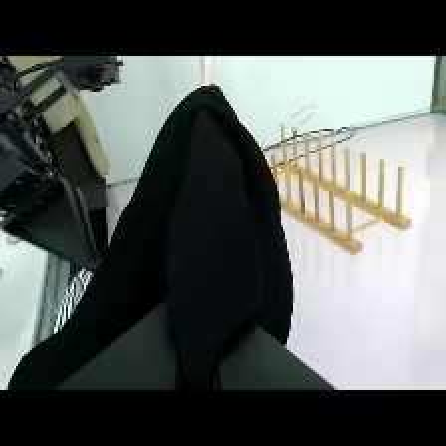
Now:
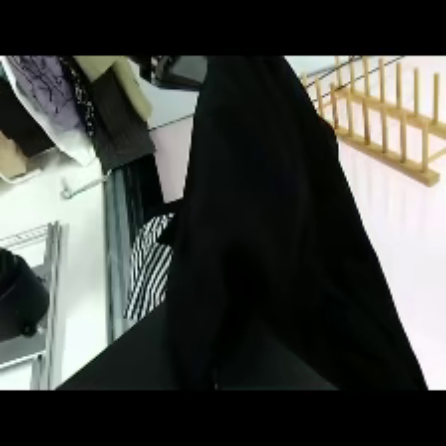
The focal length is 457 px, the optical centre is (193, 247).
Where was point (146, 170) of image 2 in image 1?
[96, 221]
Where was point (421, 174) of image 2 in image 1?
[346, 242]
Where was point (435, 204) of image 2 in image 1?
[356, 269]
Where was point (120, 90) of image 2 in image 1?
[80, 146]
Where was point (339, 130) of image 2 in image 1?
[281, 199]
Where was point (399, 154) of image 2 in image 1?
[328, 223]
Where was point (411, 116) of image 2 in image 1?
[342, 191]
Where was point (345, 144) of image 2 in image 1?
[286, 214]
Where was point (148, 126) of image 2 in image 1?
[105, 183]
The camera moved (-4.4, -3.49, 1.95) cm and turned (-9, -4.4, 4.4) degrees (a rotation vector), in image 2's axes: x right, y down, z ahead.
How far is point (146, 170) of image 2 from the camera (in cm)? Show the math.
Match in image 1: (96, 221)
Lens distortion: small
Without the rotation = (96, 221) rotated by (9, 4.4, -4.4) degrees = (126, 155)
Disparity in x = 126 - 146 = -20 px
Pixels from centre = 126 - 193 = -67 px
Depth = (focal length · move right - pixels from centre · move ahead) / disparity = (457 · (-4.4) - (-67) · 1.95) / (-20) = (-2010.8 - (-130.65)) / (-20) = -1880.15 / (-20) = 94.0 cm
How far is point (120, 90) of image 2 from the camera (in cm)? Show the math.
Match in image 1: (80, 146)
Lens distortion: small
Without the rotation = (80, 146) rotated by (9, 4.4, -4.4) degrees = (102, 78)
Disparity in x = 102 - 120 = -18 px
Pixels from centre = 102 - 193 = -91 px
Depth = (focal length · move right - pixels from centre · move ahead) / disparity = (457 · (-4.4) - (-91) · 1.95) / (-18) = (-2010.8 - (-177.45)) / (-18) = -1833.35 / (-18) = 101.9 cm
